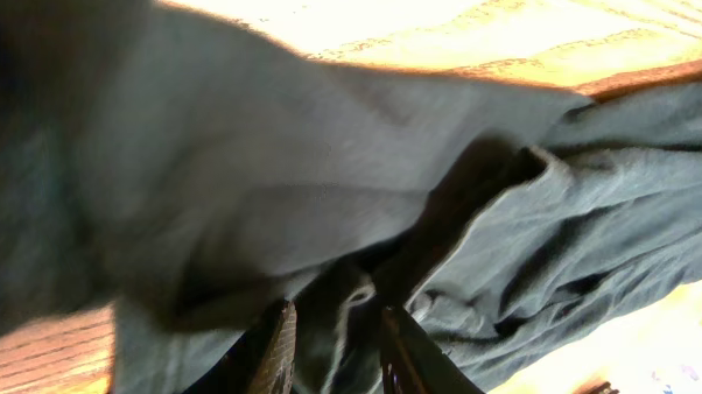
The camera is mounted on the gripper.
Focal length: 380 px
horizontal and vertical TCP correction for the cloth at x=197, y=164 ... 3.4 cm to the left, then 3.5 cm up
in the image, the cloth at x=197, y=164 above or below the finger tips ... above
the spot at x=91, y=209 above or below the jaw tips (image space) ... above
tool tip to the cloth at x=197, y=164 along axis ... 1.5 cm
